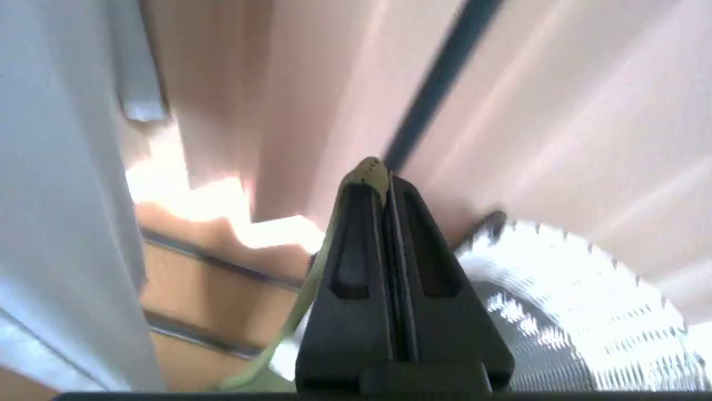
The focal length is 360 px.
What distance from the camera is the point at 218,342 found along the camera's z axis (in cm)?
68.4

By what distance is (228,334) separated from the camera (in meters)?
0.697

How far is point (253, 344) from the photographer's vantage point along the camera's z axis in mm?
704

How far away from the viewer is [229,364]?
2.207ft
